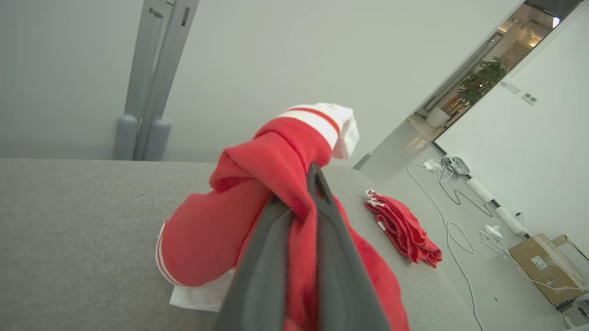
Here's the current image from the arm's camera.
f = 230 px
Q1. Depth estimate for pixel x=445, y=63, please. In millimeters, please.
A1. Somewhere near 867 millimeters.

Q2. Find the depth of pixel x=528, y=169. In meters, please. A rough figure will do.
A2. Around 2.50 meters.

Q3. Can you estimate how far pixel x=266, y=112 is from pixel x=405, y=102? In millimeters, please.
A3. They're about 633 millimeters apart.

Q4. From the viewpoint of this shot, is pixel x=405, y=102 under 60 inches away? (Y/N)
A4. Y.

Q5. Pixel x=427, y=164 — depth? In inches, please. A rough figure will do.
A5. 106 inches from the camera.

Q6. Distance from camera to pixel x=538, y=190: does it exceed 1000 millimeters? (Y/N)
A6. Y.

